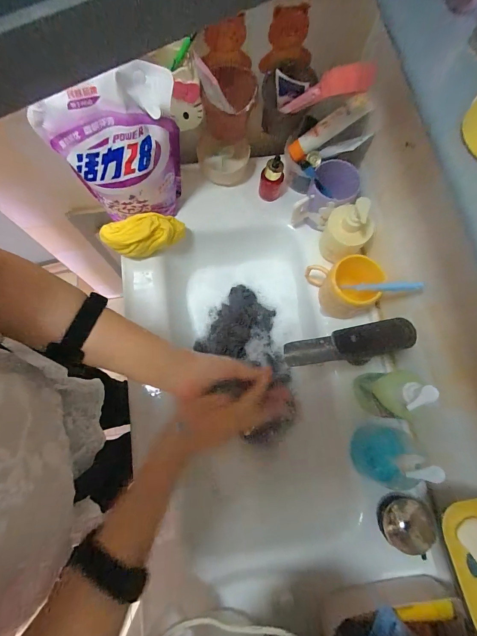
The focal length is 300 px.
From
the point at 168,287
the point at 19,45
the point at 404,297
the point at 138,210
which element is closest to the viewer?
the point at 19,45

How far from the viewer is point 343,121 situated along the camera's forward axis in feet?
1.762

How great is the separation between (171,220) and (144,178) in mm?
85

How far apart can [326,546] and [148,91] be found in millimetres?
741

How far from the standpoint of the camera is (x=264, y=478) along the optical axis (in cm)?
59.7

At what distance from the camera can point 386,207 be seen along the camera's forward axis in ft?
2.066

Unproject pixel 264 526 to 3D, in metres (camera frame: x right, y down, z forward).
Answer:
(0.047, 0.373, 0.537)

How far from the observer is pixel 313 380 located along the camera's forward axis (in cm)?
63.0

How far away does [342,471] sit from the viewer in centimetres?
56.2

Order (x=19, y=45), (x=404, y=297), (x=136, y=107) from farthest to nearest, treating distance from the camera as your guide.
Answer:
(x=404, y=297), (x=136, y=107), (x=19, y=45)

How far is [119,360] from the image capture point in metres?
0.342

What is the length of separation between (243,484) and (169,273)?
1.464 ft

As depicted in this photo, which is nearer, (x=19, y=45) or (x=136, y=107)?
(x=19, y=45)

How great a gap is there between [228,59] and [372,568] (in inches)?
34.31

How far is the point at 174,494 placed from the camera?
1.931ft

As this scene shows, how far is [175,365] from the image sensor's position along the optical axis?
360 millimetres

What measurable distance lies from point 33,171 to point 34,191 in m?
0.061

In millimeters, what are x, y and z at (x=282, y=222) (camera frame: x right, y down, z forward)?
(91, -200, 626)

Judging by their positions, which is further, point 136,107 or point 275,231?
point 275,231

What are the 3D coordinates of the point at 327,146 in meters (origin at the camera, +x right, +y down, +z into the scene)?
(0.169, -0.326, 0.573)

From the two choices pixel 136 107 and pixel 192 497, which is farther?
pixel 192 497

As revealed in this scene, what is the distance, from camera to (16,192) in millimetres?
736

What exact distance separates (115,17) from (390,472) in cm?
61.7
